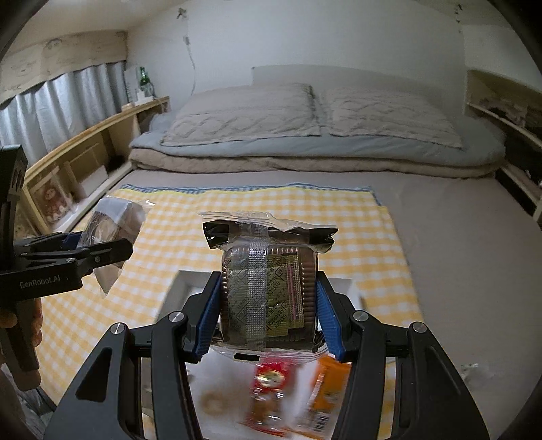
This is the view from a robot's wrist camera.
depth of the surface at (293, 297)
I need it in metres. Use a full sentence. The z-distance from the camera to the surface at (293, 297) is 0.100 metres.
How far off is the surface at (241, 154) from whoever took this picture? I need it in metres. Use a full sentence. Along the camera's viewing axis, the surface at (241, 154) is 0.775 metres out.
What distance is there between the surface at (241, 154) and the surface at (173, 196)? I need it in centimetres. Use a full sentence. Between the surface at (241, 154) and the surface at (173, 196), the distance is 30.5 centimetres.
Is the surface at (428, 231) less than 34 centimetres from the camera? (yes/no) no
